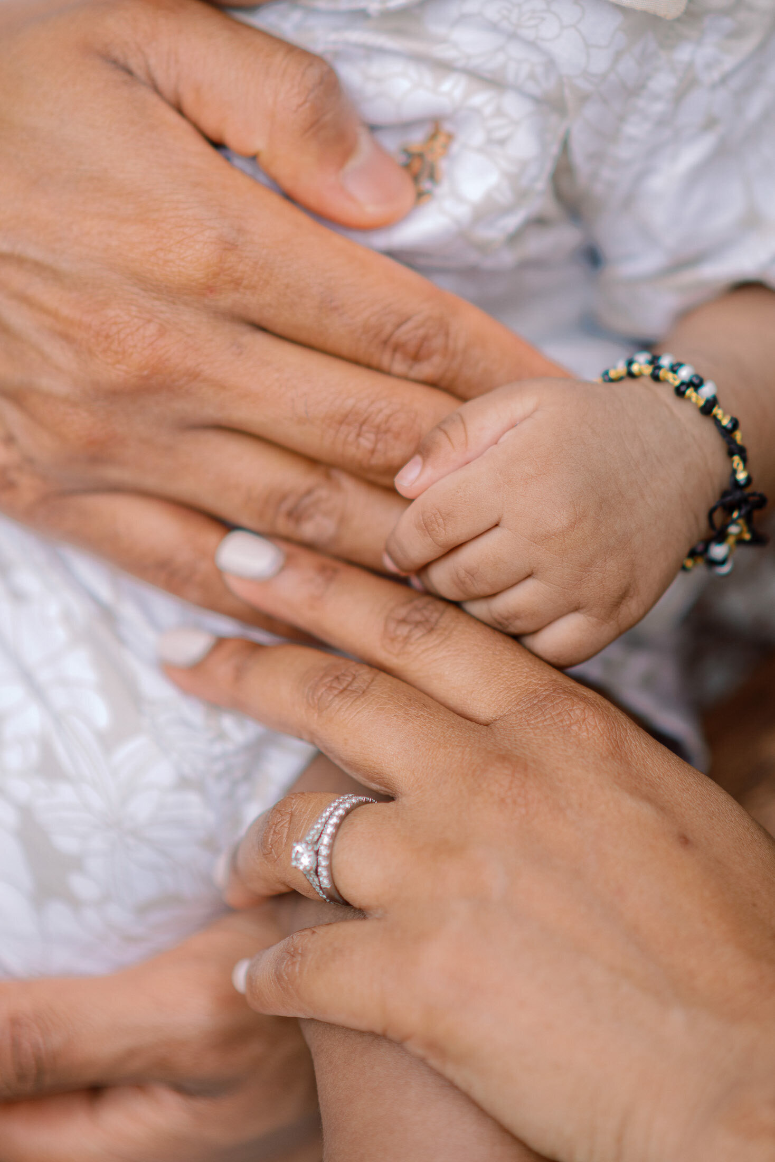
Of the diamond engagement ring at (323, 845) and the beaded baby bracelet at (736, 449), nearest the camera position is the diamond engagement ring.
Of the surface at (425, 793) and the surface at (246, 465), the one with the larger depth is the surface at (246, 465).
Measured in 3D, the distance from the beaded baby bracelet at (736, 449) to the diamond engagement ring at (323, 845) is 12.4 cm.
